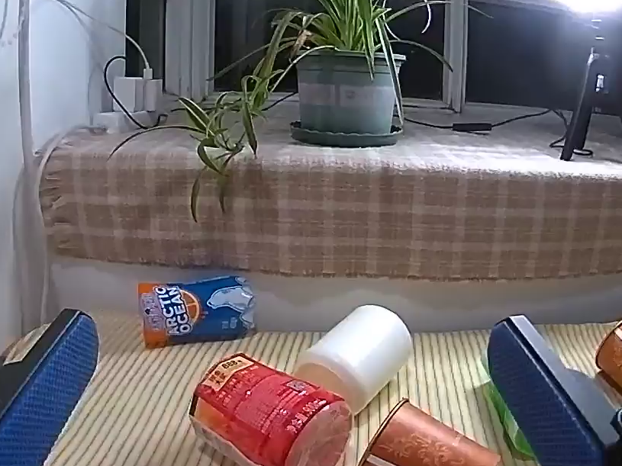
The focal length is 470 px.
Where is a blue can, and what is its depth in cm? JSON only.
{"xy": [195, 312], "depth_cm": 45.9}
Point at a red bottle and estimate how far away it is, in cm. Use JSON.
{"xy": [272, 419], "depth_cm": 26.9}
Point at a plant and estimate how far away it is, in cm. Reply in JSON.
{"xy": [354, 24], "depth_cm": 54.4}
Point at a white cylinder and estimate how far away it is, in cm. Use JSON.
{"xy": [363, 354], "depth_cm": 36.0}
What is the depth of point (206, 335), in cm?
46.9
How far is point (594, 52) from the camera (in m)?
0.514
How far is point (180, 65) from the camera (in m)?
1.156
